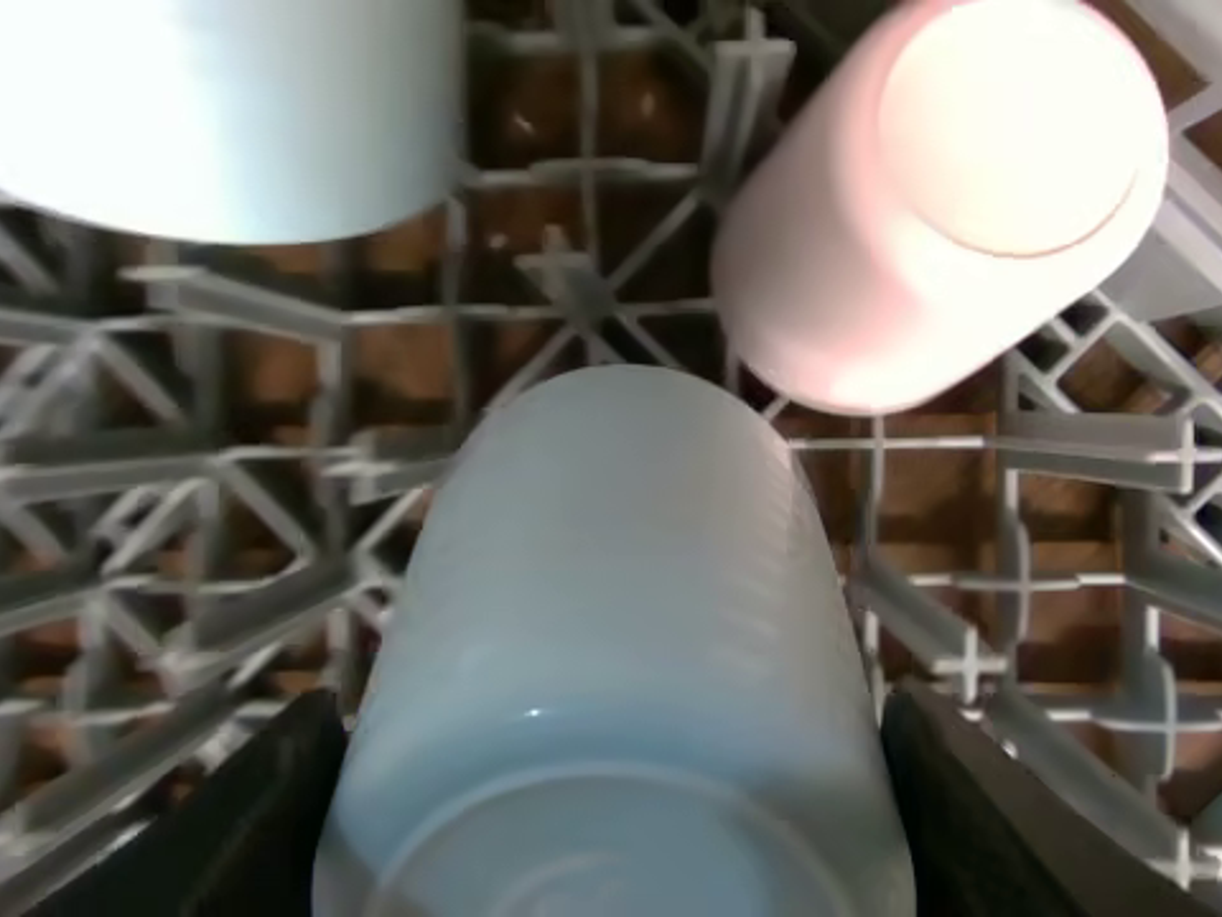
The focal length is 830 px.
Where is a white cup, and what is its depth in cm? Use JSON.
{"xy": [950, 194], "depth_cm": 13.2}
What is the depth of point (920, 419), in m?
0.229
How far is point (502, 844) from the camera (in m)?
0.073
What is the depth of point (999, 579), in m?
0.212
